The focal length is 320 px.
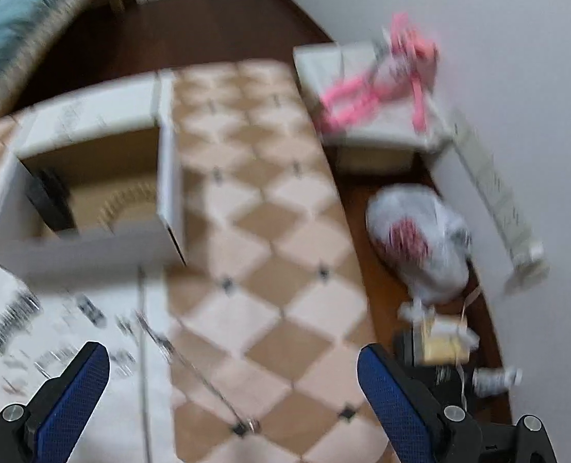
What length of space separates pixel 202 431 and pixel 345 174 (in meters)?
0.817

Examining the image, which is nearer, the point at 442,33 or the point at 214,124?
the point at 214,124

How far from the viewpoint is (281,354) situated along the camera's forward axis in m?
0.240

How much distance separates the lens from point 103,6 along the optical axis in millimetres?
1631

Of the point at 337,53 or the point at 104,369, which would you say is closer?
the point at 104,369

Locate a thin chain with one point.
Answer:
(194, 371)

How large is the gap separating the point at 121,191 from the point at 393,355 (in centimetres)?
65.2

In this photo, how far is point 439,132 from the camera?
0.736 m

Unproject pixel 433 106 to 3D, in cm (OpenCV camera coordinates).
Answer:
(40.5, -33.6, 74.2)

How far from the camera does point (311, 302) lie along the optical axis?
264mm

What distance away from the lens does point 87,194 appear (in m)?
0.299

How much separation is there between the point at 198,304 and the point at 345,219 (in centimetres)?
16.1

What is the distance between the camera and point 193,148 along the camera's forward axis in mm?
342

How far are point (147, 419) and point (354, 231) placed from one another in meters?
0.704

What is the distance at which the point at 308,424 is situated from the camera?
0.213 metres

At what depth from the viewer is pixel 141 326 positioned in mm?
239

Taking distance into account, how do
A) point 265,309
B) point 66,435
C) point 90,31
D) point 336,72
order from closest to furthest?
point 66,435 < point 265,309 < point 336,72 < point 90,31

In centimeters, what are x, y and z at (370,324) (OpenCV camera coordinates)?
(7.5, 7.8, 26.0)
